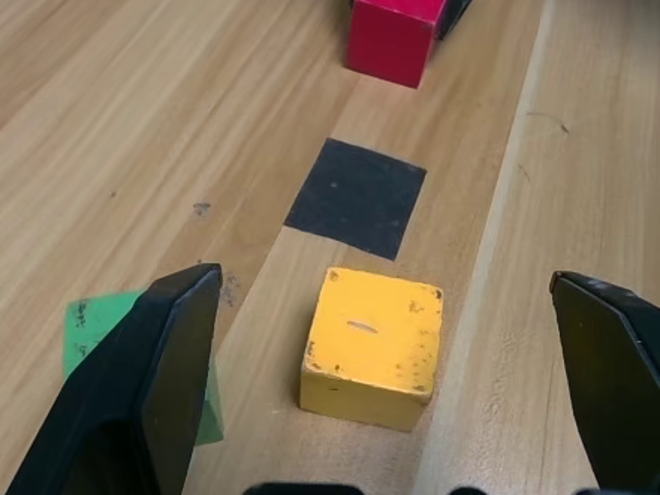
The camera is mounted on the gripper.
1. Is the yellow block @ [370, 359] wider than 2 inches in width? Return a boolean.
False
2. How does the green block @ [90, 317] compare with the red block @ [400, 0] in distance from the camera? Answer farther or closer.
closer
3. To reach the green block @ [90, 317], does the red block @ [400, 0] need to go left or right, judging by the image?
left
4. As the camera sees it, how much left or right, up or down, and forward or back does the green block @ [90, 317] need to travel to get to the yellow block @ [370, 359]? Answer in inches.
right 3.2 / down 0.5 / forward 0.1
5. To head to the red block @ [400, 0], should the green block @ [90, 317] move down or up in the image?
up
